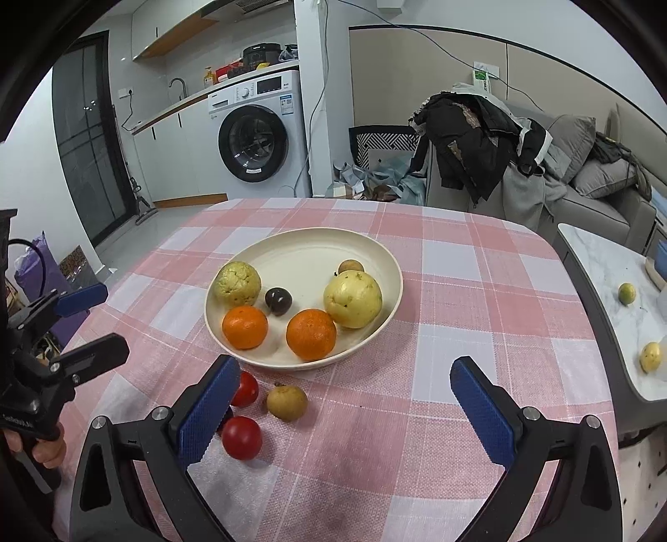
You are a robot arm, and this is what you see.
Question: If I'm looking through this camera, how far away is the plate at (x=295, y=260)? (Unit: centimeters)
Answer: 29.2cm

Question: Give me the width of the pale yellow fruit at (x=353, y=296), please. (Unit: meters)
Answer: 0.044m

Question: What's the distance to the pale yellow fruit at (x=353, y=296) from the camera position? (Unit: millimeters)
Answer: 186mm

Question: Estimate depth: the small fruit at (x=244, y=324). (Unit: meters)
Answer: 0.190m

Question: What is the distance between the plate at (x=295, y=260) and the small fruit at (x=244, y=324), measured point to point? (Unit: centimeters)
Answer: 12.1cm

